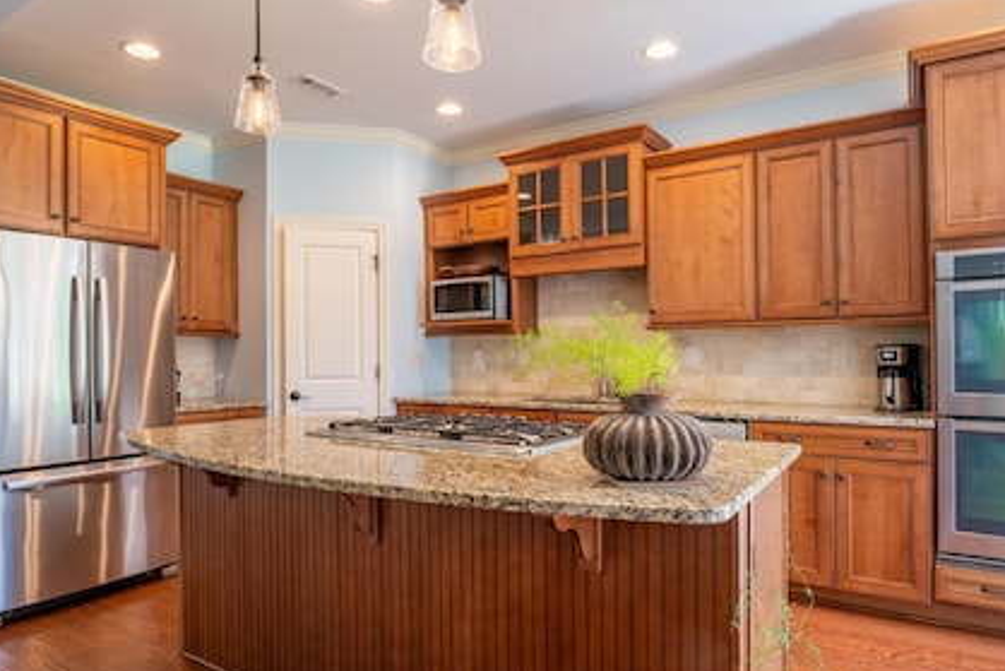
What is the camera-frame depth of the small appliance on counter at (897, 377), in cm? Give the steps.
Opposite edges: (900, 342), (900, 412)
Actual span across the line of sight ≈ 34.9 cm
Span in pixels = 412 - 342 = 70 px
Focal length ≈ 640 px
Depth = focal length * actual span / span in pixels = 640 * 34.9 / 70 = 319.1 cm
